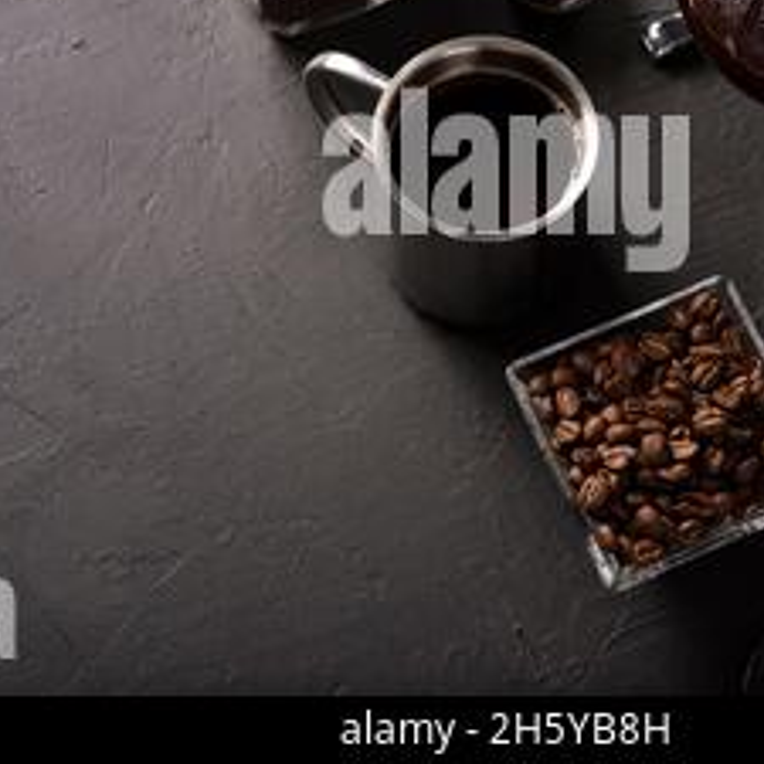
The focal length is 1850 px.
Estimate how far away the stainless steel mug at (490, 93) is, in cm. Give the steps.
Endpoints: (312, 107), (596, 107)
Real size ~ 13.4 cm
Size in the image = 596 - 312 = 284 px
Distance from the camera = focal length * real size / size in the image = 1850 * 13.4 / 284 = 87.3 cm
